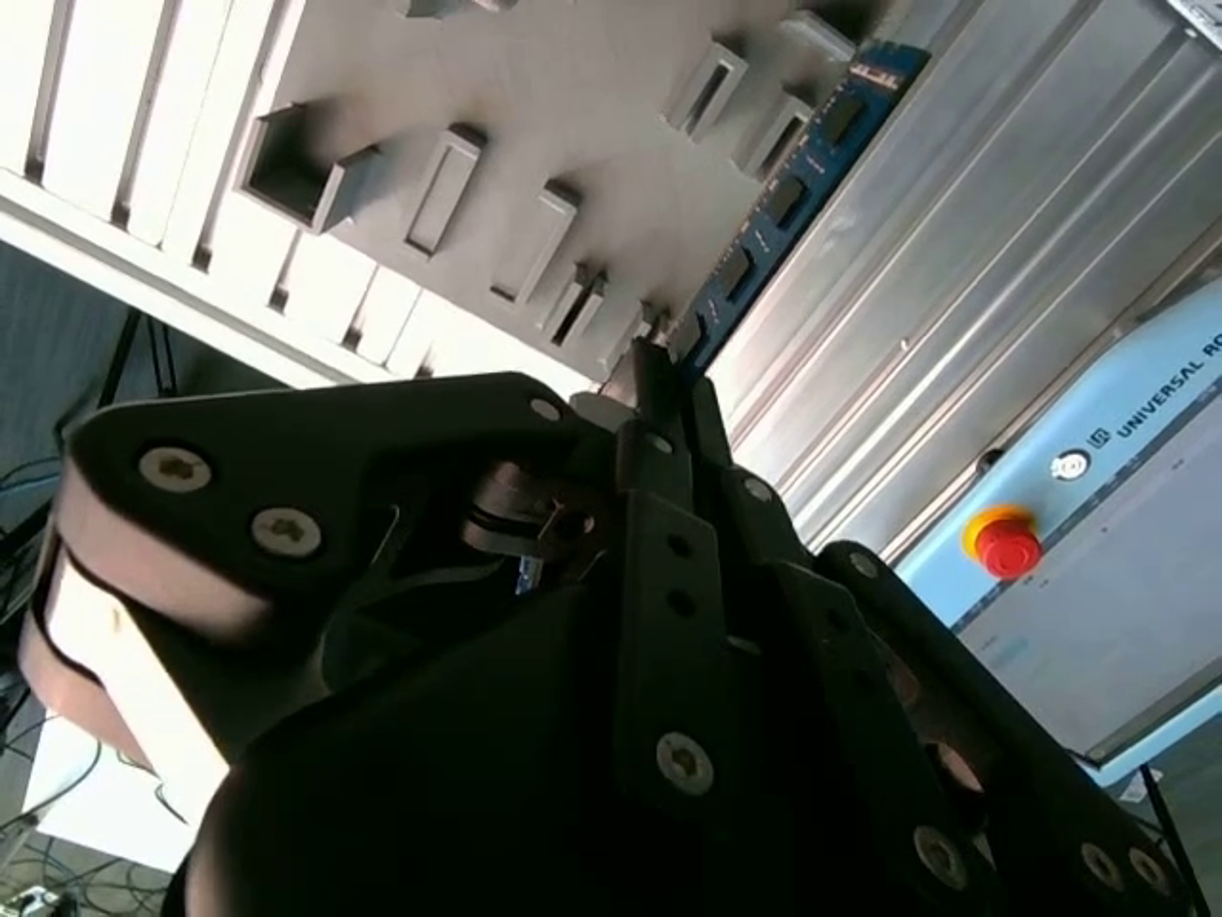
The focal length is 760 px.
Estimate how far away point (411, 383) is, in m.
0.108
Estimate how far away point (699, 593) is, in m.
0.090
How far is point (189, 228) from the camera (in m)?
0.357
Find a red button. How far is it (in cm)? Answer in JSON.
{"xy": [1007, 545], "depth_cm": 36.8}
